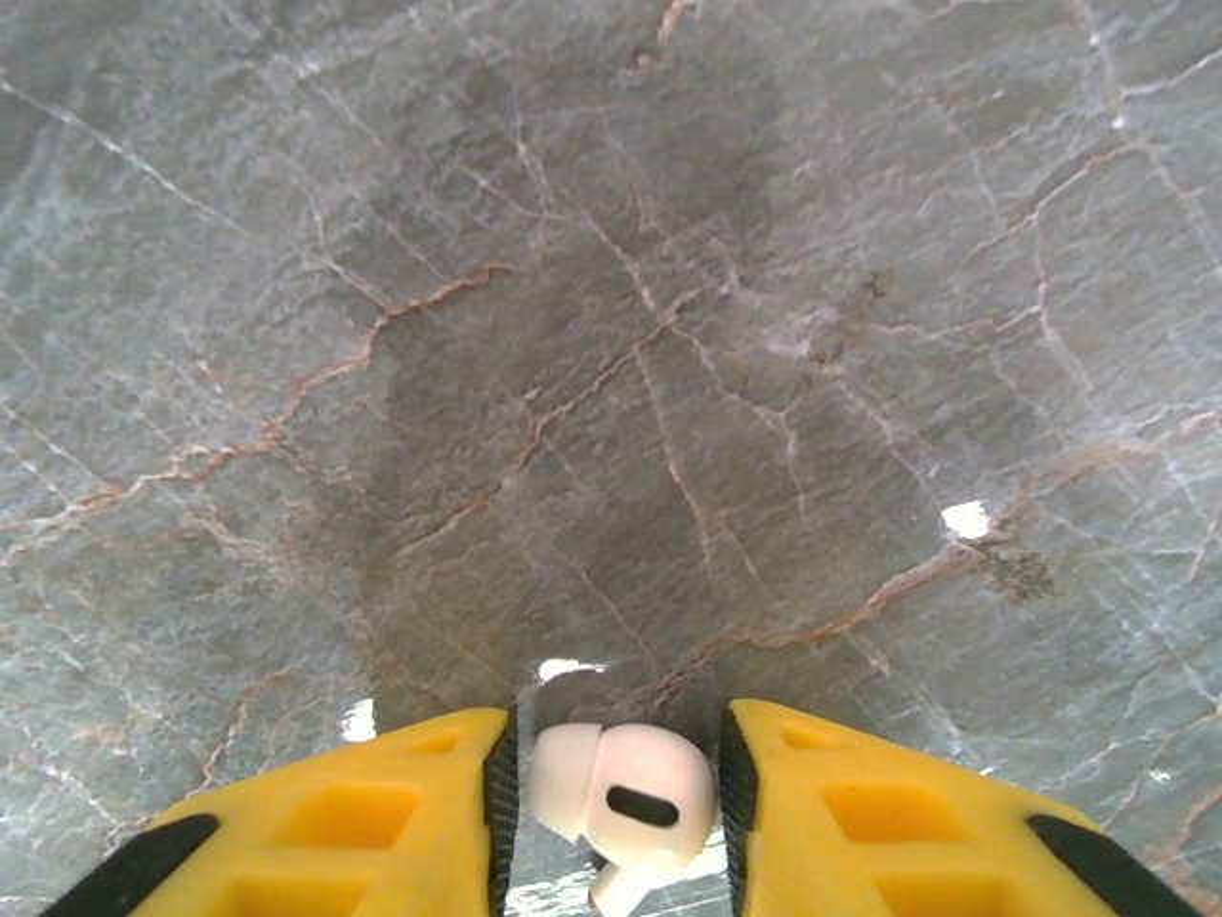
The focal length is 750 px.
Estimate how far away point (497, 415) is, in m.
0.078
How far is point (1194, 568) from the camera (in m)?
0.085
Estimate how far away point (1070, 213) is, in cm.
7.2
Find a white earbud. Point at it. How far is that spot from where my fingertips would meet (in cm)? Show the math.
Where the fingertips would meet: pixel (621, 733), depth ≈ 9.3 cm
White earbud: pixel (631, 788), depth ≈ 8.4 cm
Ahead = object depth - fingertip depth = 8.4 - 9.3 = -0.9 cm
Right of the fingertips ≈ 0.1 cm
Down from the fingertips ≈ 0.3 cm
Total distance = √(ahead² + right² + down²) = √((-0.9)² + 0.1² + 0.3²) = 1.0 cm
